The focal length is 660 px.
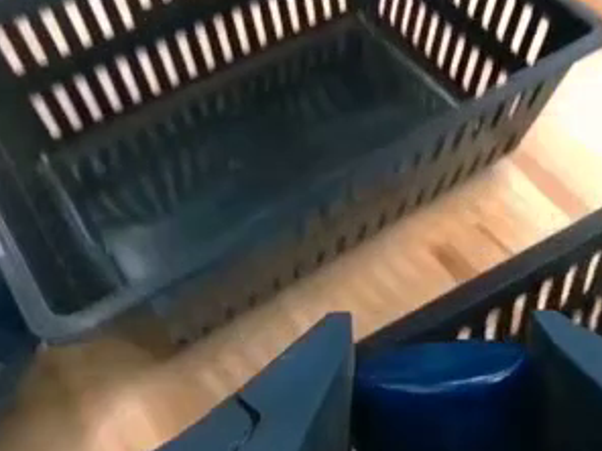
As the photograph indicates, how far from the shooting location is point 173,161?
216 millimetres

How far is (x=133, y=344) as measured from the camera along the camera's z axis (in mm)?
184

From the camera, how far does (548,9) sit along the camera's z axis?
7.05 inches

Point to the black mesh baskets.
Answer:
[257, 88]

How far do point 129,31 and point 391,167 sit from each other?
104 millimetres

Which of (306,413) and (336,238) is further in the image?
(336,238)

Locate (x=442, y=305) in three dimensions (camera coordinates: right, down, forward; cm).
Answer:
(2.8, 1.6, 12.6)

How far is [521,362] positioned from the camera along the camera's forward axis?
89mm

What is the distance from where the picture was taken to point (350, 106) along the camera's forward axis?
0.738 ft

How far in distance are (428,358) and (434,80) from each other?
0.152m

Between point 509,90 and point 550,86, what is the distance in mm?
24

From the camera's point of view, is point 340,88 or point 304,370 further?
point 340,88

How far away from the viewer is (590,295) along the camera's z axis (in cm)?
14.7

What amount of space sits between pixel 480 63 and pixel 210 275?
0.120 meters

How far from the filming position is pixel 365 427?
0.090 m

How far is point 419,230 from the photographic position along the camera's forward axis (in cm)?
19.6

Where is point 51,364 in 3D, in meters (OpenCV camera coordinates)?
(-0.065, 0.037, 0.183)

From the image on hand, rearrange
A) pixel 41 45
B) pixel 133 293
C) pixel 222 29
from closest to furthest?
pixel 133 293, pixel 41 45, pixel 222 29

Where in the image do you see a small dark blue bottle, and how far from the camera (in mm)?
(434, 435), 85 mm
